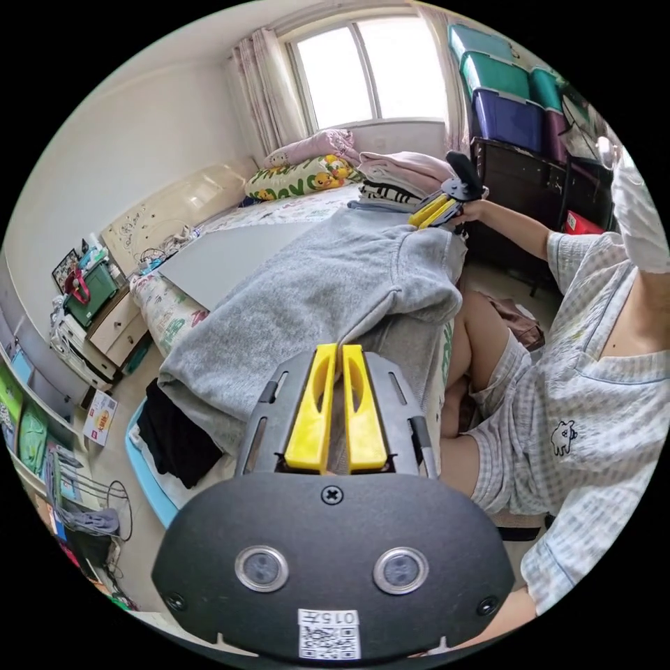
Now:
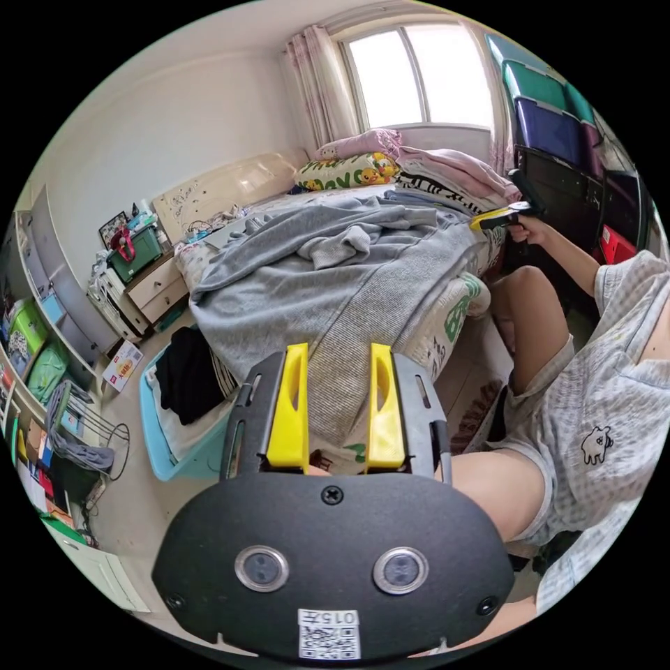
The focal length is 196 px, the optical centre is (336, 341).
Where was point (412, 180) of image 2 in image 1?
[377, 189]
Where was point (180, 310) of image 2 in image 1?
[145, 347]
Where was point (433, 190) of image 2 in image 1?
[401, 199]
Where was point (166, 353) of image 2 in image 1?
[145, 410]
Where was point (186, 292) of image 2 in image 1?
[147, 328]
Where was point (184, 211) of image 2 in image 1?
[134, 240]
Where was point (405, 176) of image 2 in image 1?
[369, 185]
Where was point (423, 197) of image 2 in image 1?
[392, 206]
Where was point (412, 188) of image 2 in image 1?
[377, 197]
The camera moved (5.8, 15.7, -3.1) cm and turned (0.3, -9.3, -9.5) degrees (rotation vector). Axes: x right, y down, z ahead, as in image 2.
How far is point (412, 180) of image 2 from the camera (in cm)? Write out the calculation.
Match in image 1: (377, 189)
Lens distortion: too large to triangulate
Depth by eye ≈ 83.6 cm
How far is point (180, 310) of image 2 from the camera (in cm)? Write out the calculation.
Match in image 1: (145, 347)
Lens distortion: too large to triangulate
Depth by eye ≈ 235.4 cm
